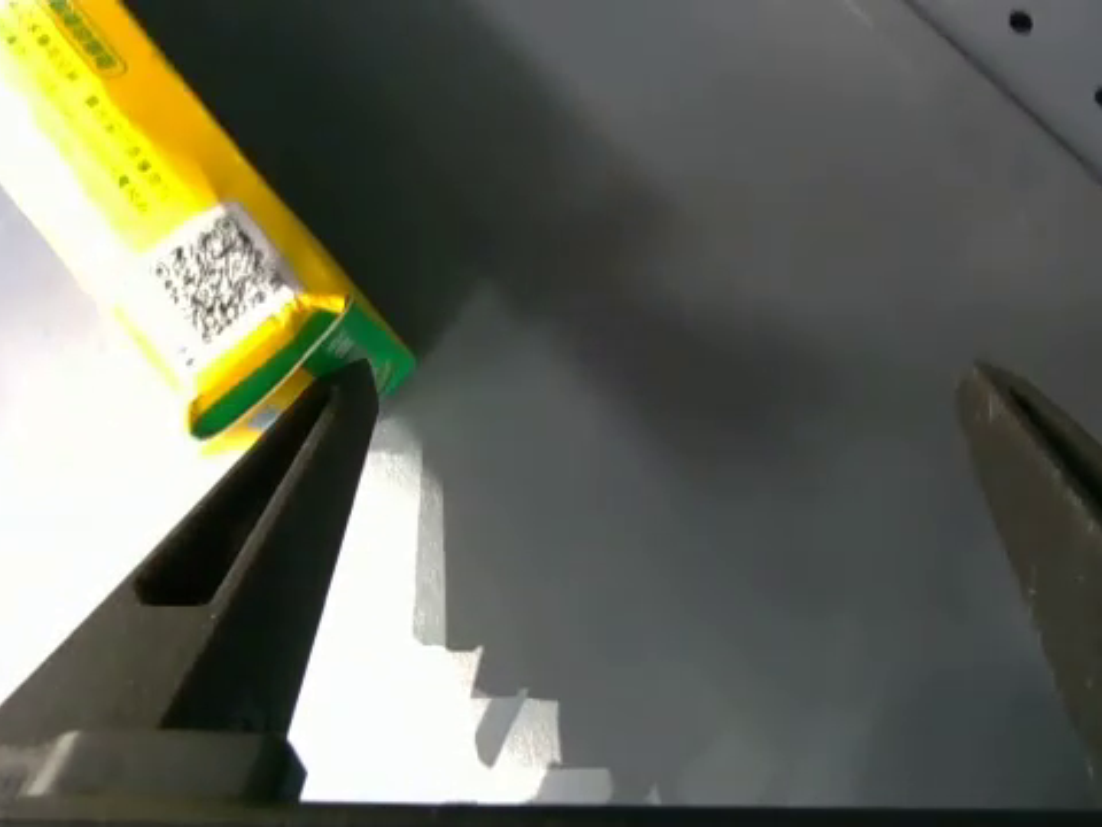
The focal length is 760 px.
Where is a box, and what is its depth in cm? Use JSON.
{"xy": [150, 219], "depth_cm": 11.8}
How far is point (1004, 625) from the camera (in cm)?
16.1
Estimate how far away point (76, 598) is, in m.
0.148
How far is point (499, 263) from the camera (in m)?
0.164
